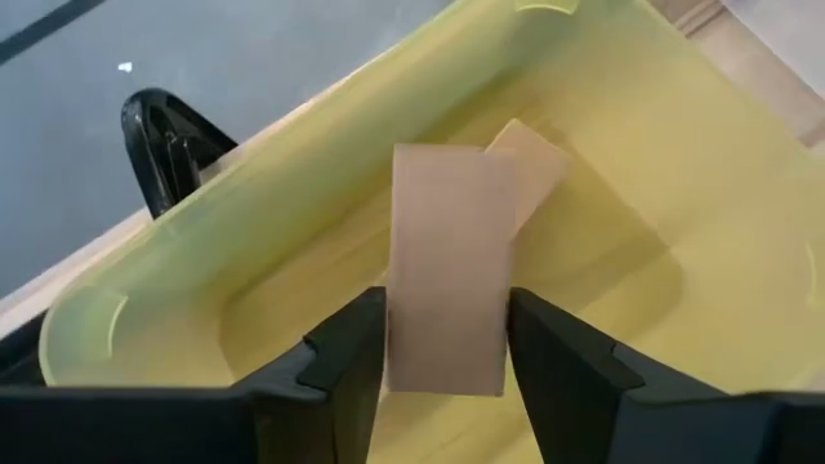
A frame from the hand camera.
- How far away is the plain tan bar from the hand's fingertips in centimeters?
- About 1.1 centimetres
